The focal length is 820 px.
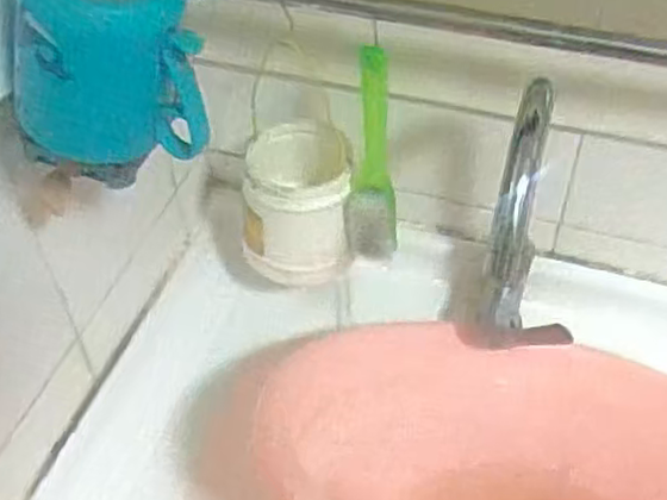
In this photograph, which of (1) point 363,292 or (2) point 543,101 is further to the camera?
(1) point 363,292

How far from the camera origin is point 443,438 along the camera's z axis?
0.856 metres

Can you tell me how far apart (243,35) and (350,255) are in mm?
243

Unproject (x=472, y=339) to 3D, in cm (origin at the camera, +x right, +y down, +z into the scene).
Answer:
(14.2, 9.2, 83.6)

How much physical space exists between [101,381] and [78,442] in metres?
0.059

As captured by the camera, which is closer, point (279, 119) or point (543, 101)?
point (543, 101)

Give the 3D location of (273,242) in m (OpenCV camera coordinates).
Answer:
(-0.059, -0.008, 0.807)

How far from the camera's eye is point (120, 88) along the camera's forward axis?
42.8cm

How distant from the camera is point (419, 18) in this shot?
2.343 feet

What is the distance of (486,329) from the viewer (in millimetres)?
810

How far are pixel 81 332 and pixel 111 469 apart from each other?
5.36 inches

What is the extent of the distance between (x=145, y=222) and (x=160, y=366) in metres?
0.146

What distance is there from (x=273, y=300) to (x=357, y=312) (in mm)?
95

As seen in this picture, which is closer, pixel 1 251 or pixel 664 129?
pixel 1 251

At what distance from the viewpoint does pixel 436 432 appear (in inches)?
33.73

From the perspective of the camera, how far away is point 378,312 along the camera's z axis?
0.914 m

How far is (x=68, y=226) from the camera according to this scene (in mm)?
706

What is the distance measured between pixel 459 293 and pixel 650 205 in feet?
0.713

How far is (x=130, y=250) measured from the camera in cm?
81.7

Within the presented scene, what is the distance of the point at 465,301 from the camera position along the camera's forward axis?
34.58 inches

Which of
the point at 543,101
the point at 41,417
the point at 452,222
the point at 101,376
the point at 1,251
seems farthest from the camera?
the point at 452,222

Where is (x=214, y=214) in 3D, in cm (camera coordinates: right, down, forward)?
(-13.5, -4.0, 94.5)

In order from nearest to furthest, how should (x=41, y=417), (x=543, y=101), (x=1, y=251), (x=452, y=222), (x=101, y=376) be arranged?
(x=543, y=101) → (x=1, y=251) → (x=41, y=417) → (x=101, y=376) → (x=452, y=222)
